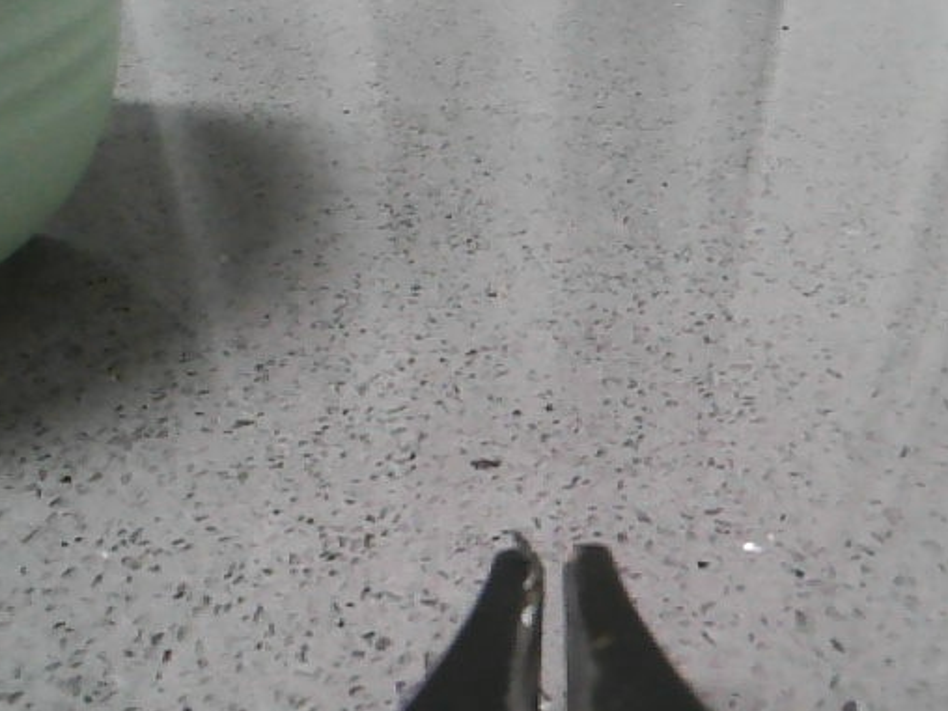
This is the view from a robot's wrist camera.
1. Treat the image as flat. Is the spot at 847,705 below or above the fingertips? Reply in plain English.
In the image, the spot at 847,705 is below the fingertips.
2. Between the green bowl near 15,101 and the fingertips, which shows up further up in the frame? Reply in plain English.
The green bowl near 15,101 is further up in the frame.
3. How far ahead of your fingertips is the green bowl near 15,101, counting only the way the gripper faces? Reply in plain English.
Along the tool axis, the green bowl near 15,101 sits beyond the tool tip by 3.6 in.
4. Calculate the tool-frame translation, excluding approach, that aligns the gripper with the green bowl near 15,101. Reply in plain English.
The alignment correction needed for the green bowl near 15,101 in the end effector's frame is 4.1 in left and 2.2 in up.
